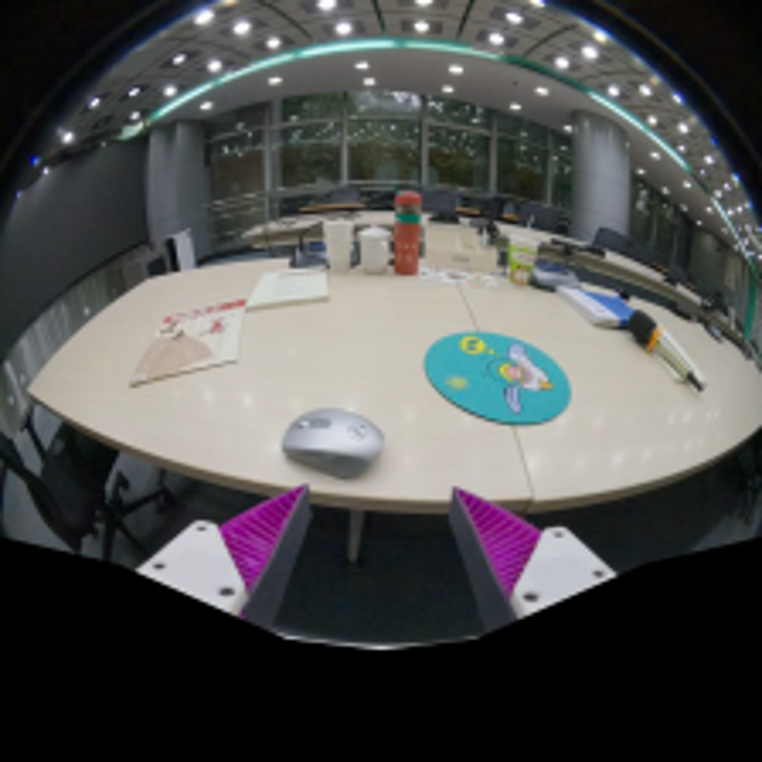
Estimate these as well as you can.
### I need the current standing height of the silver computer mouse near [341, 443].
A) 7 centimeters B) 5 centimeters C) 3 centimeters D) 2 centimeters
C

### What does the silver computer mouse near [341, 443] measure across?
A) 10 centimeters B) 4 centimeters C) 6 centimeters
C

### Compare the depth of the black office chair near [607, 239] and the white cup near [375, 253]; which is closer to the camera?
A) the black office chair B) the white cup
B

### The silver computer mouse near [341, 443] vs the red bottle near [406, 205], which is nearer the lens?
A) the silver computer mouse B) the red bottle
A

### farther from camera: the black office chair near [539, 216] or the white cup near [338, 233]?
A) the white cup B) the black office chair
B

